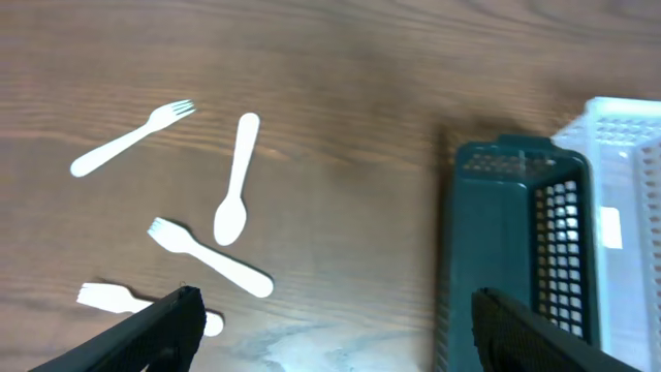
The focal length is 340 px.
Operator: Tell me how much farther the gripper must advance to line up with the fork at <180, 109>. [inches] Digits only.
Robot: 13.7
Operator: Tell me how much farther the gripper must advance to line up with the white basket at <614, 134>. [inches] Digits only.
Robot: 11.8
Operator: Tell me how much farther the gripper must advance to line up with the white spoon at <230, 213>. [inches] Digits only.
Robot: 10.5
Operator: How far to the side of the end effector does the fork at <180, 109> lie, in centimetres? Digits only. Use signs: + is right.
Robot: -19.1
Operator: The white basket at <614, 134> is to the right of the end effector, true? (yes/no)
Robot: yes
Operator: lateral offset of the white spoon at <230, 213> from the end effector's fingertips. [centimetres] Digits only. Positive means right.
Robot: -11.9
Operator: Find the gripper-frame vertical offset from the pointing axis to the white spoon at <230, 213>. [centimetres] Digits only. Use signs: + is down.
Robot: 12.8
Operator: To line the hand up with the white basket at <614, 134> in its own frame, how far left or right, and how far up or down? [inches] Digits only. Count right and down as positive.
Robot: (12.8, 1.7)
